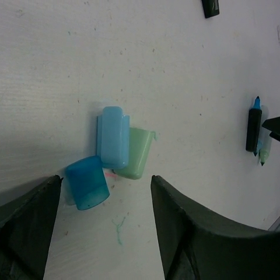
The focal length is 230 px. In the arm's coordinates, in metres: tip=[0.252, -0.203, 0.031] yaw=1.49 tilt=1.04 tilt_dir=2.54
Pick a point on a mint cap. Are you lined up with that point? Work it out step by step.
Mint cap: pixel (135, 153)
Going straight down, the gripper lands at: (97, 176)
Gap right in the picture ≈ 0.034 m
Gap up in the picture ≈ 0.016 m
Picture right, in the arm's axes = (cos(yaw), sin(yaw)) = (cos(1.49), sin(1.49)) = (0.081, 0.997)
Picture up, in the arm's axes = (-sin(yaw), cos(yaw)) = (-0.997, 0.081)
Move = gap right * picture right + gap up * picture up = 0.034 * (0.081, 0.997) + 0.016 * (-0.997, 0.081) = (-0.013, 0.035) m
Target = tip + move = (0.252, -0.203) + (-0.013, 0.035) = (0.239, -0.168) m
Length of the move = sqrt((-0.013)^2 + 0.035^2) = 0.037 m
Lined up (within 0.02 m)? 0.037 >= 0.02, so no
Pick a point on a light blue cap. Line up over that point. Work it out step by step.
Light blue cap: pixel (112, 135)
Going straight down, the gripper lands at: (97, 176)
Gap right in the picture ≈ 0.010 m
Gap up in the picture ≈ 0.029 m
Picture right, in the arm's axes = (cos(yaw), sin(yaw)) = (cos(1.49), sin(1.49)) = (0.081, 0.997)
Picture up, in the arm's axes = (-sin(yaw), cos(yaw)) = (-0.997, 0.081)
Move = gap right * picture right + gap up * picture up = 0.010 * (0.081, 0.997) + 0.029 * (-0.997, 0.081) = (-0.028, 0.012) m
Target = tip + move = (0.252, -0.203) + (-0.028, 0.012) = (0.224, -0.191) m
Length of the move = sqrt((-0.028)^2 + 0.012^2) = 0.030 m
Lined up already (within 0.02 m)? 0.030 >= 0.02, so no
